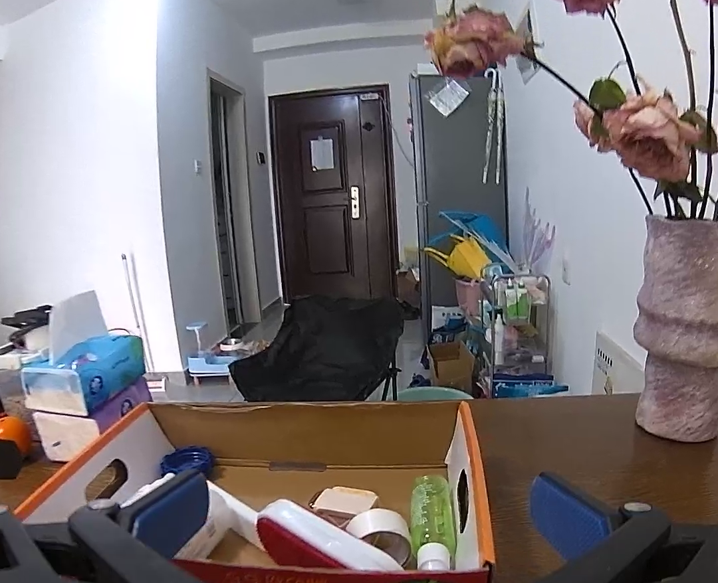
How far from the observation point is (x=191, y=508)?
10.7 centimetres

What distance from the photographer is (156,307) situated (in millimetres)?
2795

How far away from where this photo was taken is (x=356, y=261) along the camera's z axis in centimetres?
485.1

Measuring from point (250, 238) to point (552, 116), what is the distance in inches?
112.11

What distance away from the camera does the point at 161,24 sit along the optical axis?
255.0 centimetres

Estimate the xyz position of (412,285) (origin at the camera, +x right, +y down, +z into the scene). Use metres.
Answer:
(0.477, -0.053, 4.428)

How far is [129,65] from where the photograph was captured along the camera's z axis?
8.324 ft

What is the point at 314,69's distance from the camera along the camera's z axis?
4.486m

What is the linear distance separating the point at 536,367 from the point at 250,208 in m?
2.906

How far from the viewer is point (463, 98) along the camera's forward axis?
2.844 meters

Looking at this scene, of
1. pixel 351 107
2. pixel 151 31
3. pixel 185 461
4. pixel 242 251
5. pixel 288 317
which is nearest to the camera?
pixel 185 461

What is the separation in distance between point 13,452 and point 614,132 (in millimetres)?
431

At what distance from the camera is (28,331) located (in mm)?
543

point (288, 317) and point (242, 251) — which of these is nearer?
point (288, 317)

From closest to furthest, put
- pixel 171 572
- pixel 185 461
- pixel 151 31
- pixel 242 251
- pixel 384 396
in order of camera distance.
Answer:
pixel 171 572
pixel 185 461
pixel 384 396
pixel 151 31
pixel 242 251

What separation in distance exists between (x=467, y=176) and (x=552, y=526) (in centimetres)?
300.5

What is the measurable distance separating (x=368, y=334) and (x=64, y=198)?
228.3cm

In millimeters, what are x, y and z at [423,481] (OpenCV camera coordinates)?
(52, 153, 378)

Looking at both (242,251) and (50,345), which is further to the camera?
(242,251)

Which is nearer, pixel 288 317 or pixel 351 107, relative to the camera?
pixel 288 317

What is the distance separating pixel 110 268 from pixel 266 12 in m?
2.542

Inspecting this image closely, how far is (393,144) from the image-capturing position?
180.66 inches

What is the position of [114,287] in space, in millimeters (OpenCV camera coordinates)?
(-1499, -64, 2792)
